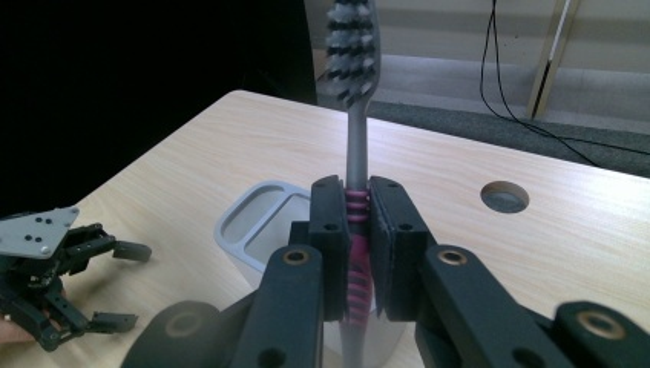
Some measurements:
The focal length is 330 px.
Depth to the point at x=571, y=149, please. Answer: Close to 1.333 m.
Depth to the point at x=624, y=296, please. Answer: Close to 0.282 m.
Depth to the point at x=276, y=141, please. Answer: Close to 0.540 m.
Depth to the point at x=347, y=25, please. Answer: Close to 0.089 m.
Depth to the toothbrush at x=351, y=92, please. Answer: Close to 0.094 m.
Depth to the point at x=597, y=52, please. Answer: Close to 1.183 m.
